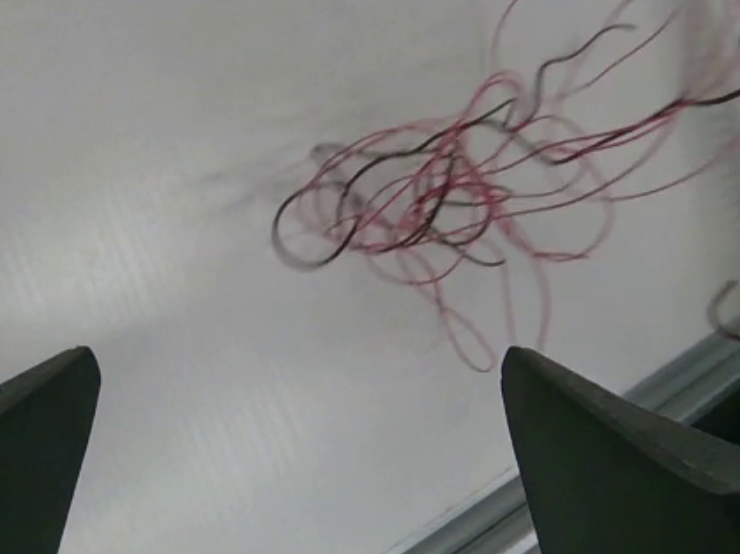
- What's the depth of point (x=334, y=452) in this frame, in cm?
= 34.3
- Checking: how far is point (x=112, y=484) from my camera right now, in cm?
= 28.3
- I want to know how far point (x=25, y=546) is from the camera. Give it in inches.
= 4.2
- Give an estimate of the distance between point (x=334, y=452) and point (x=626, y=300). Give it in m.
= 0.229
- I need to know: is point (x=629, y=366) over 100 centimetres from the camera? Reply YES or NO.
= NO
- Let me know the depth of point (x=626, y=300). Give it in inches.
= 18.2
